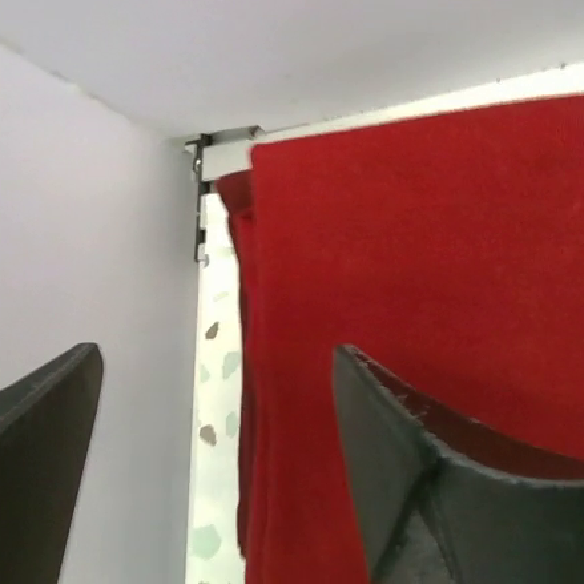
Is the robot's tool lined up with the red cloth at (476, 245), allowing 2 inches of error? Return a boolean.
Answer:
false
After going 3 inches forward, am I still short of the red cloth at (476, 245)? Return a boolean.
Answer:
false
